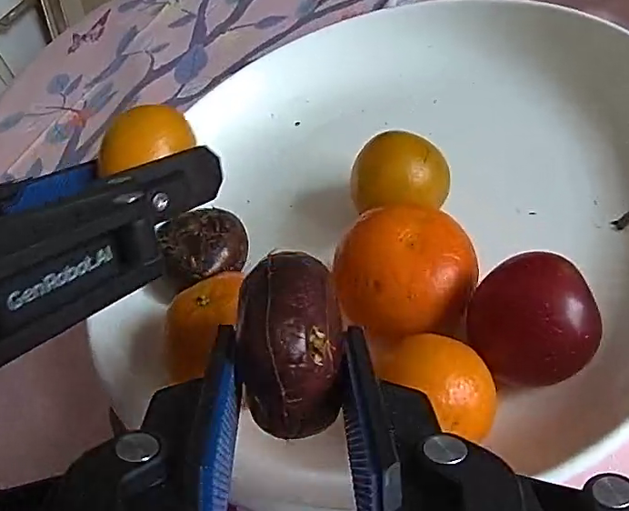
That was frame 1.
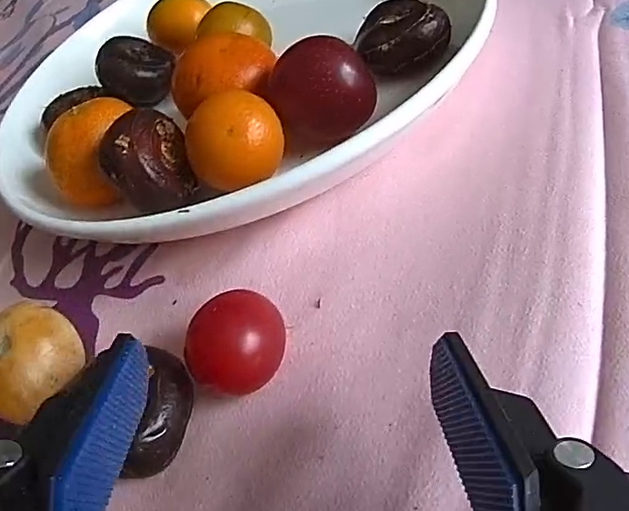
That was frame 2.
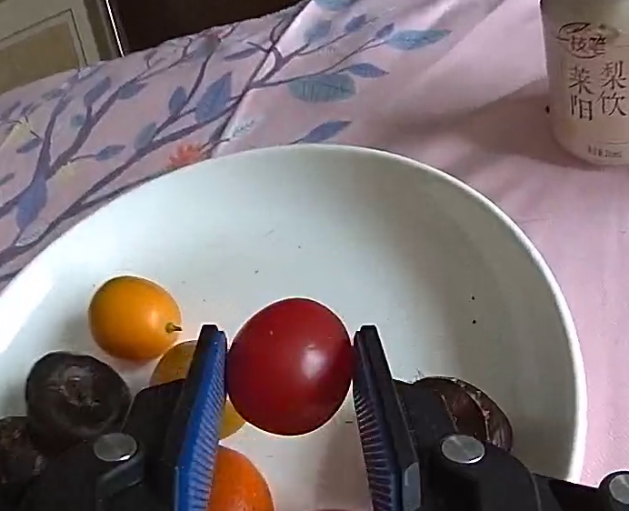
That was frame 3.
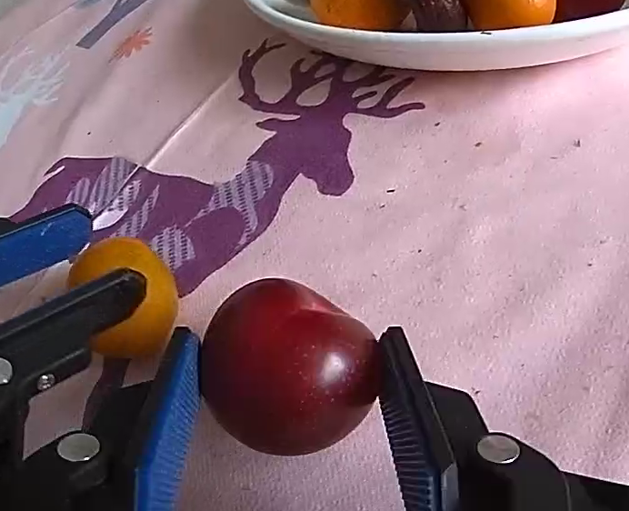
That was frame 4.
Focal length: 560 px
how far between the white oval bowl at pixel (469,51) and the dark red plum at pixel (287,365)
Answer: approx. 5.1 inches
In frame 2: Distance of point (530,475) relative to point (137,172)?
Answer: approx. 6.0 inches
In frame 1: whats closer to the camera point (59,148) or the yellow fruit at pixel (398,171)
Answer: the yellow fruit at pixel (398,171)
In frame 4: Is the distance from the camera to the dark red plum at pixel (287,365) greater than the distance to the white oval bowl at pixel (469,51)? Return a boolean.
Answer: false
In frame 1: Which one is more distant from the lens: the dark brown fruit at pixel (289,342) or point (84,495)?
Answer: the dark brown fruit at pixel (289,342)
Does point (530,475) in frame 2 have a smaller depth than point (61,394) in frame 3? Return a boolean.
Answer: true
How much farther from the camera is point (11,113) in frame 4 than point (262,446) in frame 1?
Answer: 6.1 inches
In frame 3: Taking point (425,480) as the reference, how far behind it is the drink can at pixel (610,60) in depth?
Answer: approx. 4.6 inches
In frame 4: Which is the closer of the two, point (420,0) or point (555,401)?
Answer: point (555,401)
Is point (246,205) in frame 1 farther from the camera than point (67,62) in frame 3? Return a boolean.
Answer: false
